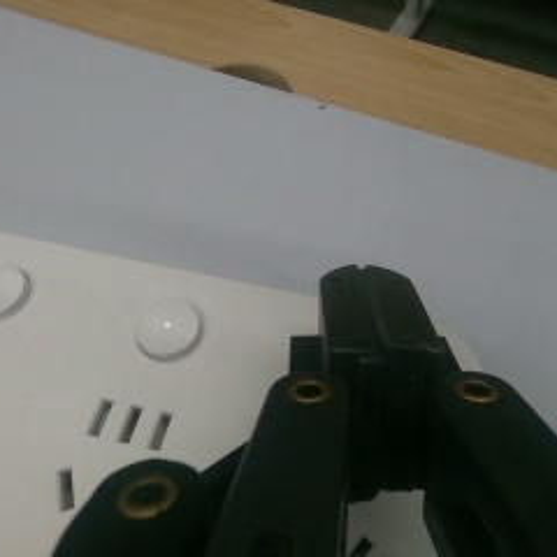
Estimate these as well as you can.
Give the depth of the round button at (168, 328) relative to the camera.

0.107 metres

need width of the round button at (168, 328)

0.014 metres

